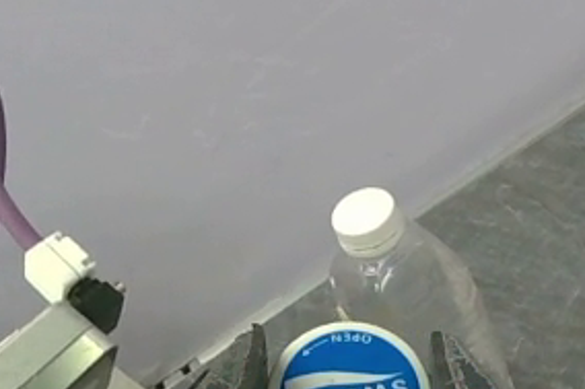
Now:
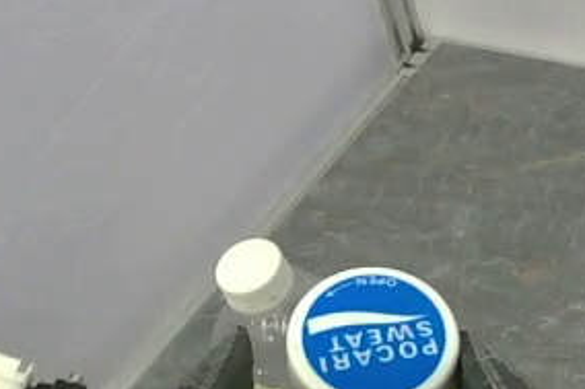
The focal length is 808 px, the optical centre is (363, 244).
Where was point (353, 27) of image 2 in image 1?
out of view
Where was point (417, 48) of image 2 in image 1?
out of view
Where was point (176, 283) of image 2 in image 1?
hidden
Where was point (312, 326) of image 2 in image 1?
moved
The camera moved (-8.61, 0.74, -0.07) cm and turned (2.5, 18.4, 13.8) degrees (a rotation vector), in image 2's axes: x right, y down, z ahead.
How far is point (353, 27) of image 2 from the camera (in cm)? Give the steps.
In image 1: out of view, so can't triangulate
Estimated depth ≈ 92.8 cm
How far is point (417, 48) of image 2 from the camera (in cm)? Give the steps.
In image 1: out of view, so can't triangulate
Estimated depth ≈ 99.3 cm
